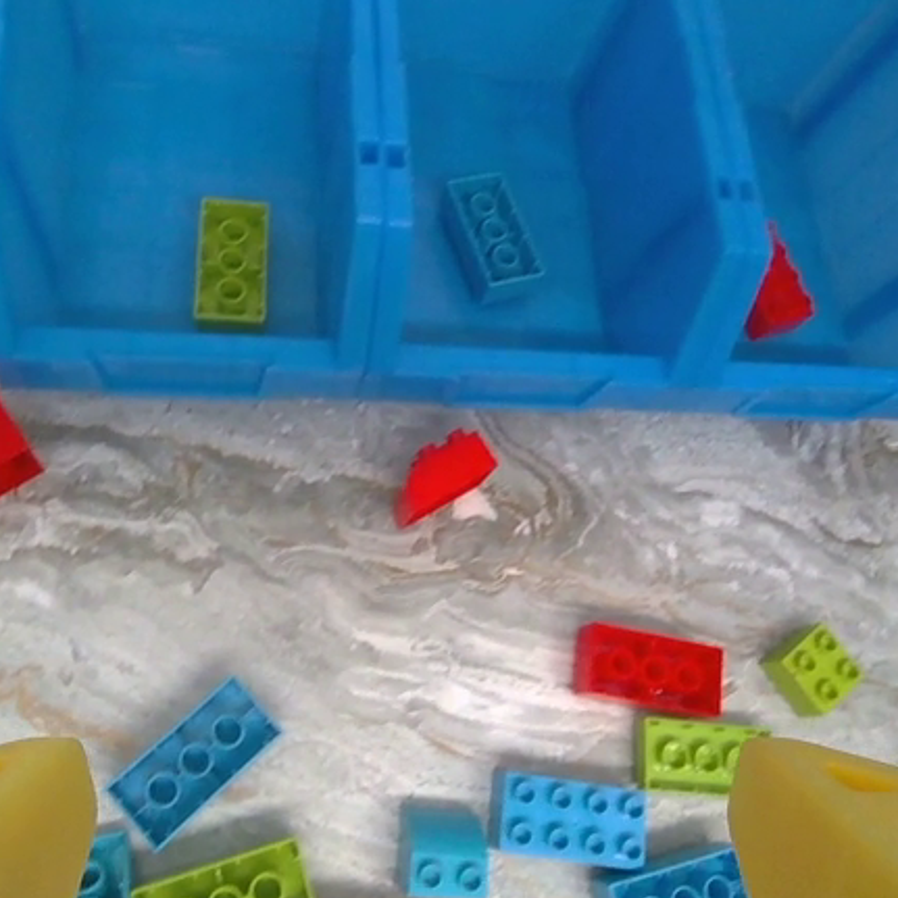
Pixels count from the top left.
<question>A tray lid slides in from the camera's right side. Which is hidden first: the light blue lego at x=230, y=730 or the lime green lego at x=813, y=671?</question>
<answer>the lime green lego</answer>
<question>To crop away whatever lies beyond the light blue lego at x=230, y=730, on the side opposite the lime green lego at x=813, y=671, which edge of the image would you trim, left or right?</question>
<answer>left</answer>
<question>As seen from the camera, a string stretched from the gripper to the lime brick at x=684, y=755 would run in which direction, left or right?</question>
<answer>right</answer>
